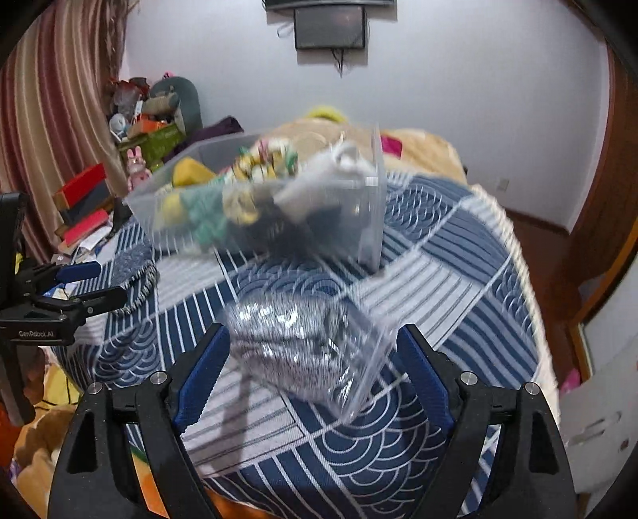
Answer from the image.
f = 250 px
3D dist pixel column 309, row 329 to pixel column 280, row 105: 161.2 centimeters
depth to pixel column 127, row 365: 14.6 centimeters
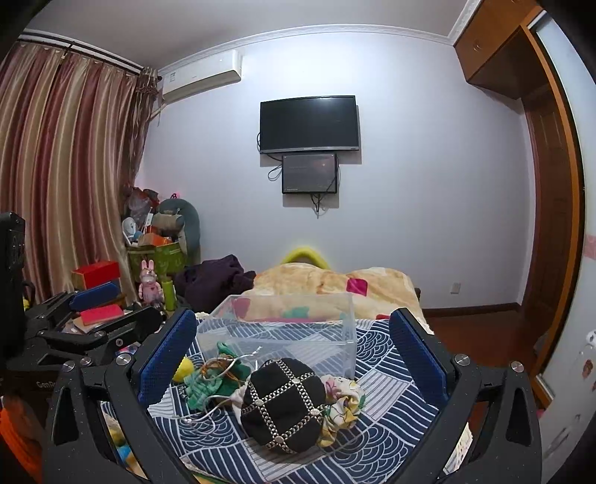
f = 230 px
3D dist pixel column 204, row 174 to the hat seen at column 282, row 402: 192.3 centimeters
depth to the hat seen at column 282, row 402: 19.8 centimeters
